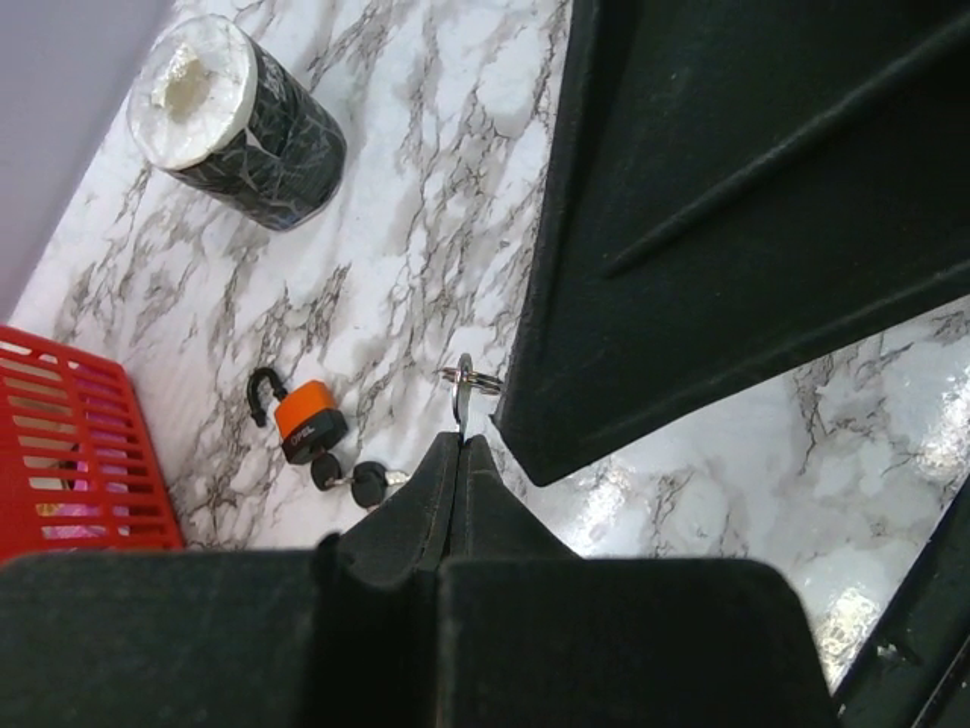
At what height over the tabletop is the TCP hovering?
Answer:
0.206 m
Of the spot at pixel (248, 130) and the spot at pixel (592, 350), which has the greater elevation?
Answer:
the spot at pixel (592, 350)
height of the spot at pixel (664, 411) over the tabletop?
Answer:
0.254 m
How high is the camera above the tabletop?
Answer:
0.343 m
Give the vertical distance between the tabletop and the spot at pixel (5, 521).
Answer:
0.130 m
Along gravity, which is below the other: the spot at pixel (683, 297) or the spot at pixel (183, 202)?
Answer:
the spot at pixel (183, 202)
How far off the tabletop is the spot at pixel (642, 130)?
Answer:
0.272 m
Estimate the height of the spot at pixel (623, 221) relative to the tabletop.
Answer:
0.267 m
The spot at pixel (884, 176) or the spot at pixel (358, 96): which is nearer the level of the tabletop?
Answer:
the spot at pixel (358, 96)
